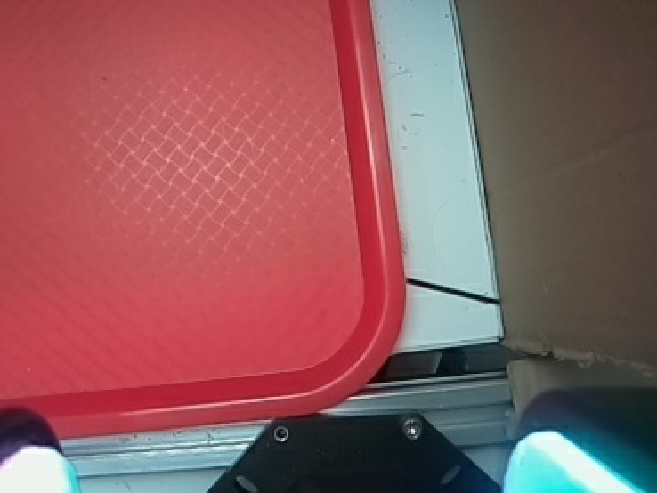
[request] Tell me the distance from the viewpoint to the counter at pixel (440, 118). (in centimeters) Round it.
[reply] 30
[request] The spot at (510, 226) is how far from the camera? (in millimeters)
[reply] 275
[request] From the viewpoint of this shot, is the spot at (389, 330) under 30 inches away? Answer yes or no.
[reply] yes
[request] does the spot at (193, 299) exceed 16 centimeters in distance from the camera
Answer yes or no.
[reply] yes
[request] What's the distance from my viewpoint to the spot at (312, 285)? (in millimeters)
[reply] 291
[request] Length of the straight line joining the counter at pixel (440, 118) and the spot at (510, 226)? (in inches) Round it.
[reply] 3
